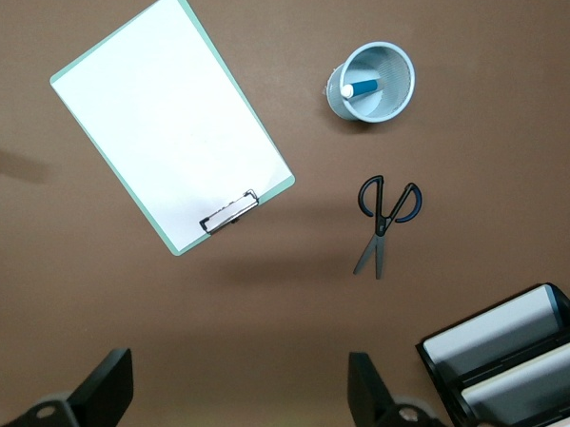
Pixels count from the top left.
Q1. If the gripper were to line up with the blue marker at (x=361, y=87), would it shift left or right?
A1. right

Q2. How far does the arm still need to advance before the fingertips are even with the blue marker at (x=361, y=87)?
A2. 328 millimetres

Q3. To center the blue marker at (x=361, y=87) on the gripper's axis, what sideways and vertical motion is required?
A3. 133 millimetres right; 200 millimetres up

